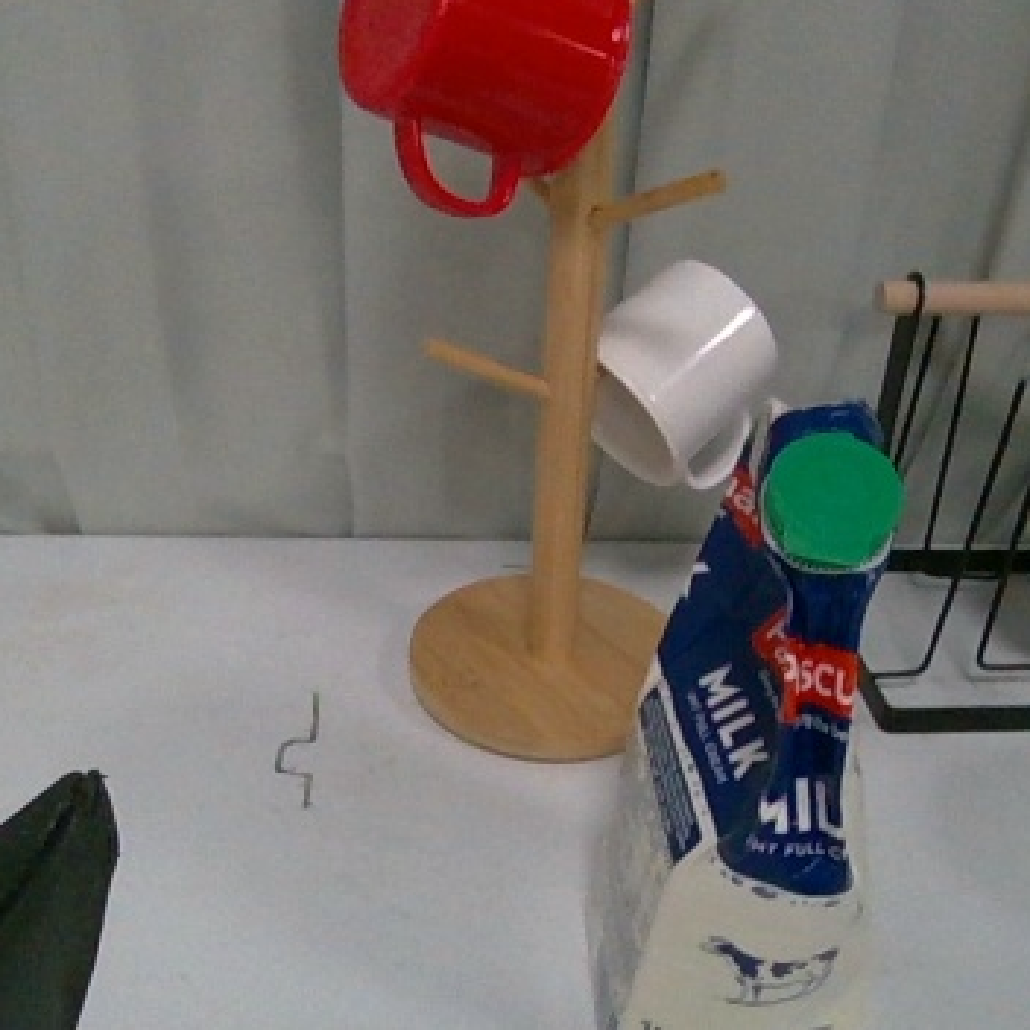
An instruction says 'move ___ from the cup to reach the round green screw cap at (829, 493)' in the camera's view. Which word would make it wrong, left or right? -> left
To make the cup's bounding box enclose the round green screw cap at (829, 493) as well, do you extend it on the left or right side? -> right
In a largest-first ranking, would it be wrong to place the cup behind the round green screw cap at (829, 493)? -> yes
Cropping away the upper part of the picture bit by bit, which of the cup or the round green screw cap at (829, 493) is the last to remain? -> the round green screw cap
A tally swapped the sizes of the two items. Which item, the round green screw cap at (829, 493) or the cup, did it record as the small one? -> the cup
